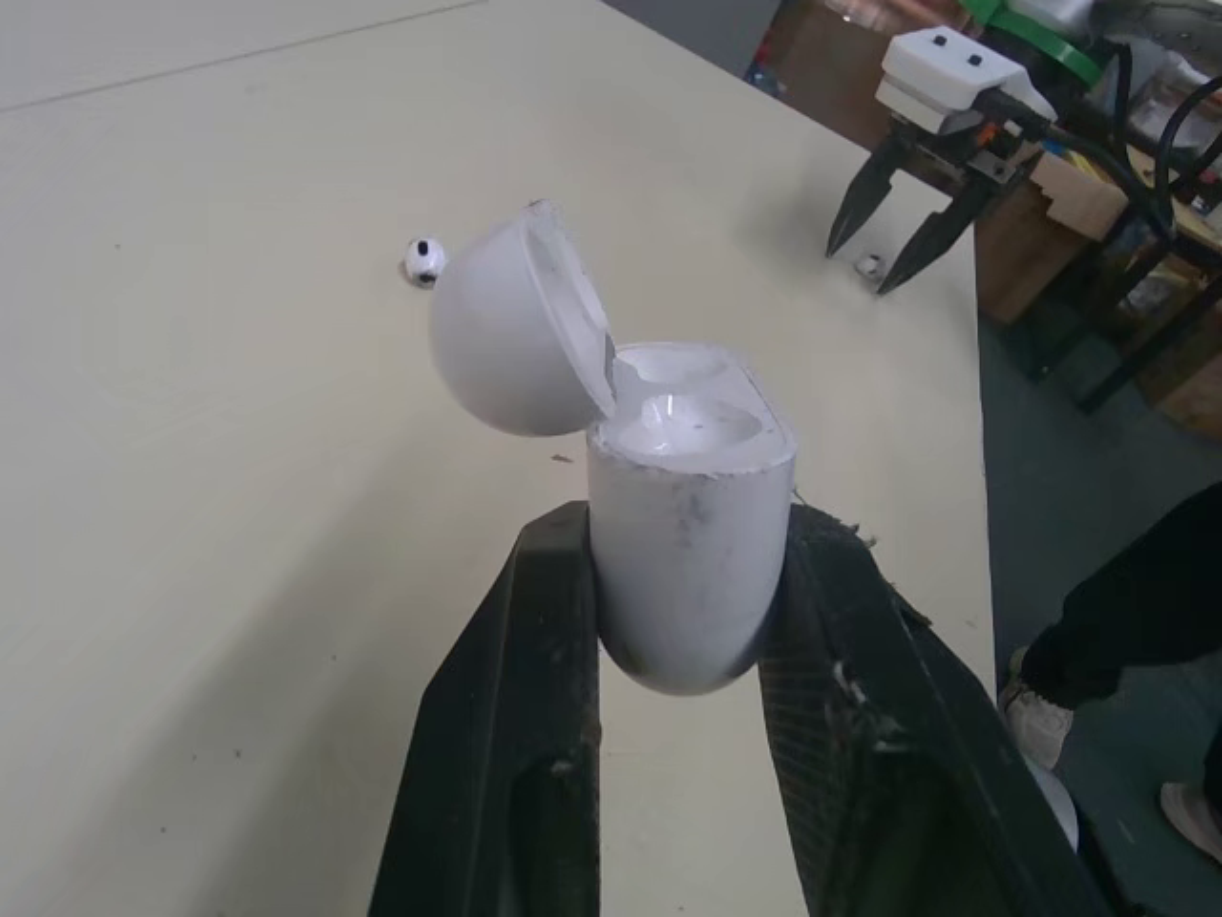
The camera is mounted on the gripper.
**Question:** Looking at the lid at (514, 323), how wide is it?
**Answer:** 17mm

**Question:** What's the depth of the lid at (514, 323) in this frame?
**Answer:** 68mm

